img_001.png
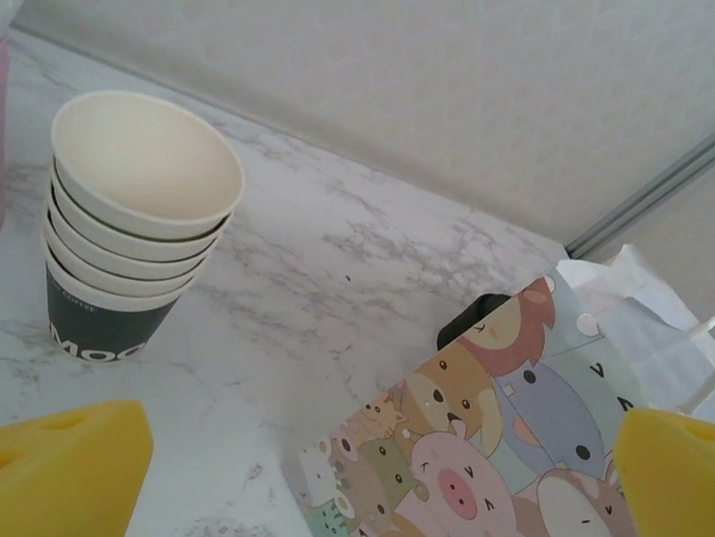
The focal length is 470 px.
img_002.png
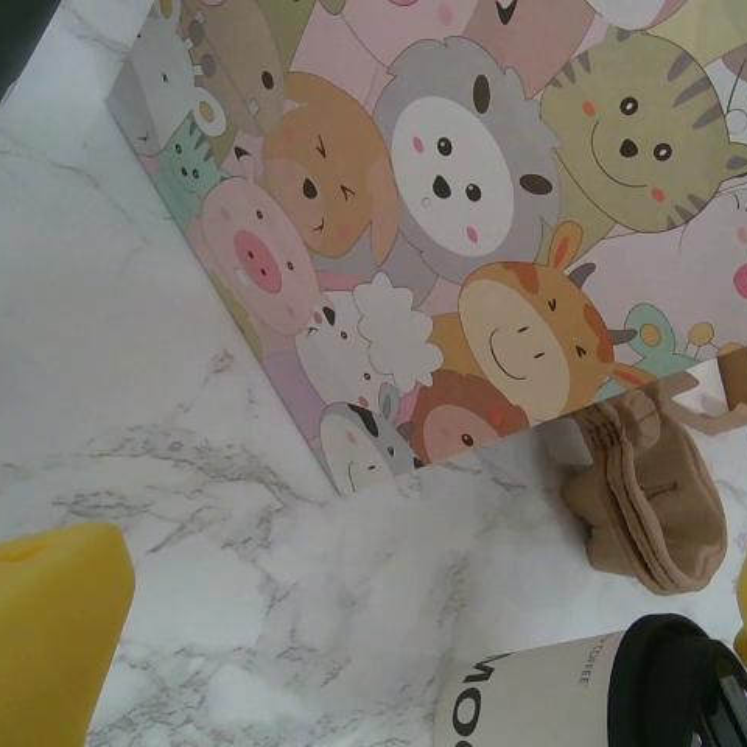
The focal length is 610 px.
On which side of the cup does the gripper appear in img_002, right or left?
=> Left.
